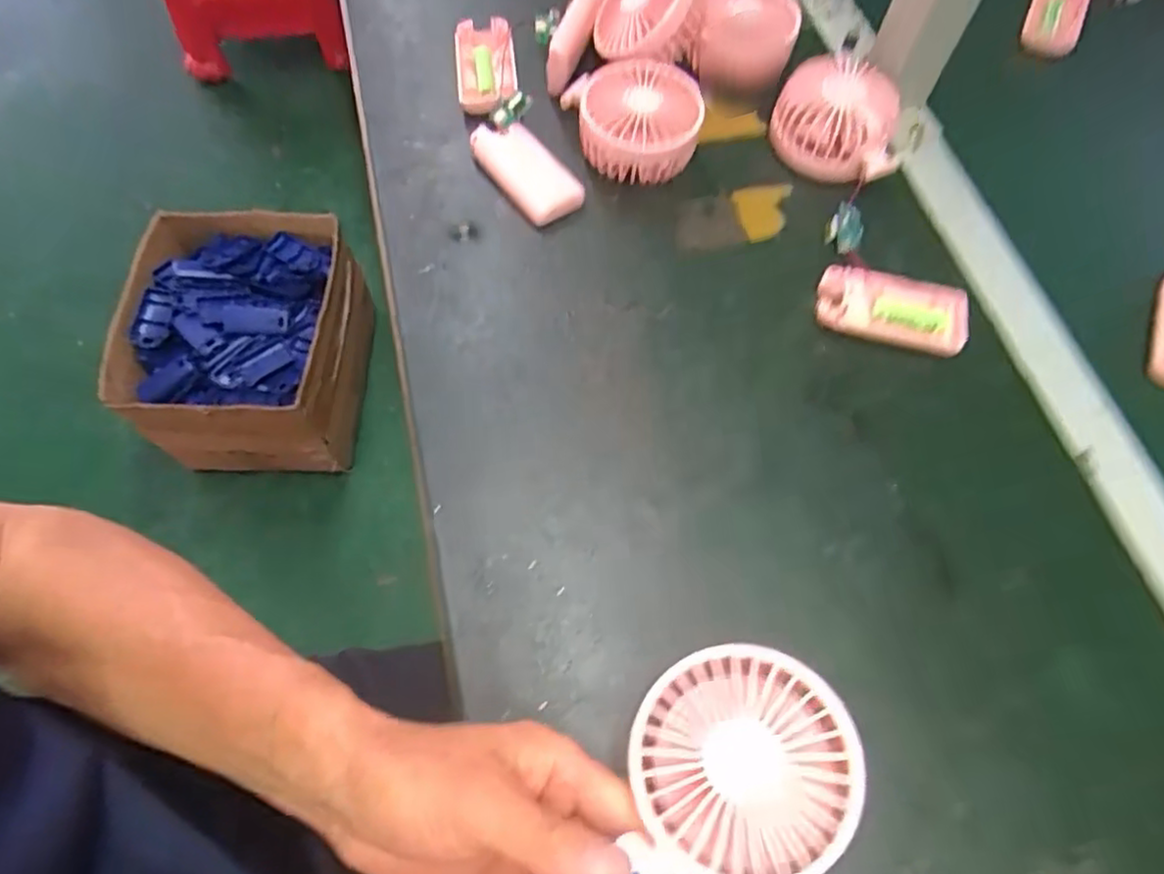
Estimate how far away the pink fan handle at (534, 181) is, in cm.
49.1
